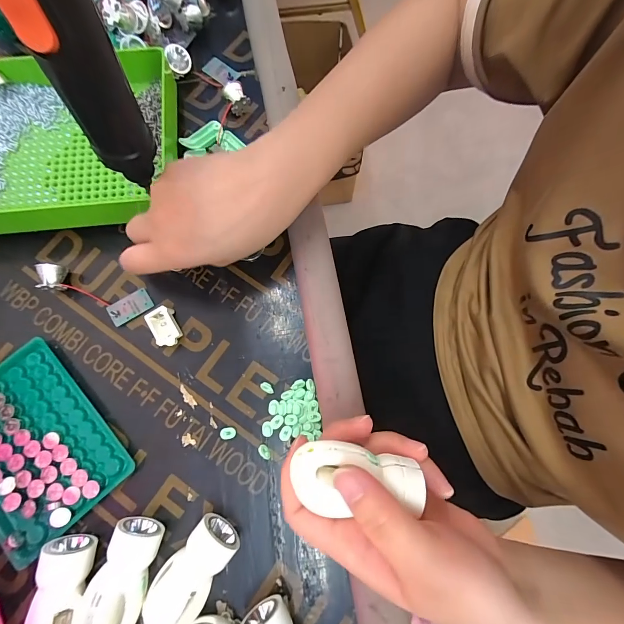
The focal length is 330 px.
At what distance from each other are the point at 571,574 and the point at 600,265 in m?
0.19

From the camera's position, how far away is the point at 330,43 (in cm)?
100.3

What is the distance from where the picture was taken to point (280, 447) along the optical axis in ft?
0.80

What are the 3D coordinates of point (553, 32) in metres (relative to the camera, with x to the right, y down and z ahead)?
(0.153, -0.177, 0.208)

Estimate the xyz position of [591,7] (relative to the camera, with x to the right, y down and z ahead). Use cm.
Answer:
(16.0, -17.4, 18.7)

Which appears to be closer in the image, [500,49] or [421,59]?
[500,49]

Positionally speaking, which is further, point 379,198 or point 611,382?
point 379,198

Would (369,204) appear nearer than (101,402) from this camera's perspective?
No

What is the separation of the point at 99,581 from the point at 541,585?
0.836ft

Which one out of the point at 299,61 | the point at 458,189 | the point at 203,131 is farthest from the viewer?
the point at 458,189

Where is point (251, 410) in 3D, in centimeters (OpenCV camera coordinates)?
(-4.6, 7.5, 24.9)

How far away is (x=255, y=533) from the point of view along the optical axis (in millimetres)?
229

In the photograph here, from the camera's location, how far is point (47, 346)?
10.05 inches

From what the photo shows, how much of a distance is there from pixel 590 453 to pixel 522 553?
0.258 ft

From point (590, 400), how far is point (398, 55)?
28.4 cm

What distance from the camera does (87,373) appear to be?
0.833ft

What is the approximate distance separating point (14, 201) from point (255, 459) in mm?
292

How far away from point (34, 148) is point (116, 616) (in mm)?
358

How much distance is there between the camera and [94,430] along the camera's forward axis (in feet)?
0.79

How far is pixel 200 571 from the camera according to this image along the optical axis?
20.5 centimetres

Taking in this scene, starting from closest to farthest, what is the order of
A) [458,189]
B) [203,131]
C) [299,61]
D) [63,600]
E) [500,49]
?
[63,600]
[500,49]
[203,131]
[299,61]
[458,189]

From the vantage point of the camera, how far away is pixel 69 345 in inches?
10.19

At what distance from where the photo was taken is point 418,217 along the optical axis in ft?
4.06
